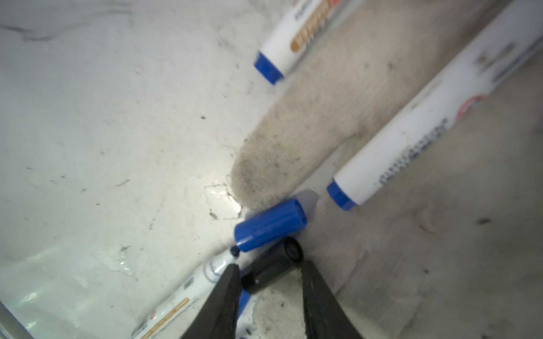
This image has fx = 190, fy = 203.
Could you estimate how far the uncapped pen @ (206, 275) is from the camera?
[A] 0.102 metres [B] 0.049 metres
[A]

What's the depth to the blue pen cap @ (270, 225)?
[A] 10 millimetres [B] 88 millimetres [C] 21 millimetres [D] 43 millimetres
[B]

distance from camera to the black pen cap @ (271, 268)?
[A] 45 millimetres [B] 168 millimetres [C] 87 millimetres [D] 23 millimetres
[C]

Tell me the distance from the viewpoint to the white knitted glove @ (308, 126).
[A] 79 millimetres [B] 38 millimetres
[A]

